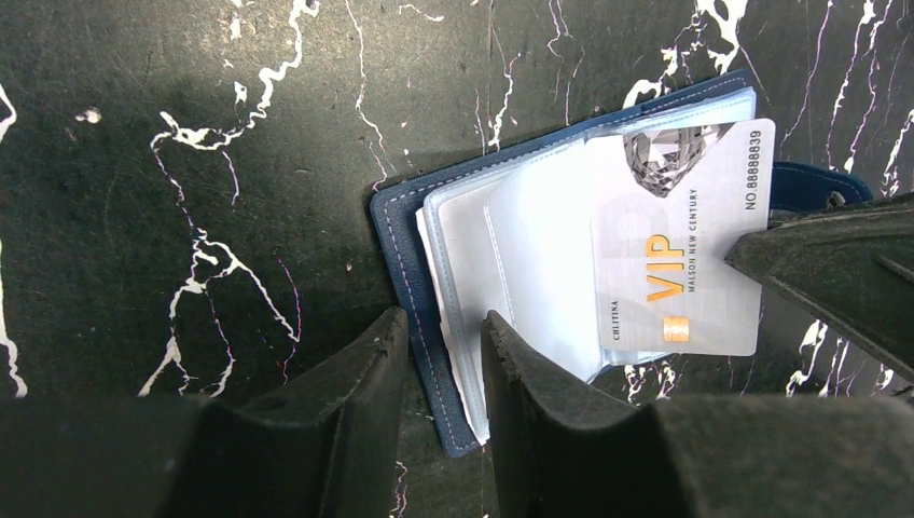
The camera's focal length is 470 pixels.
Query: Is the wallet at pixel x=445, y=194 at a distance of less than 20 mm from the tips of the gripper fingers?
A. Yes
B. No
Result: B
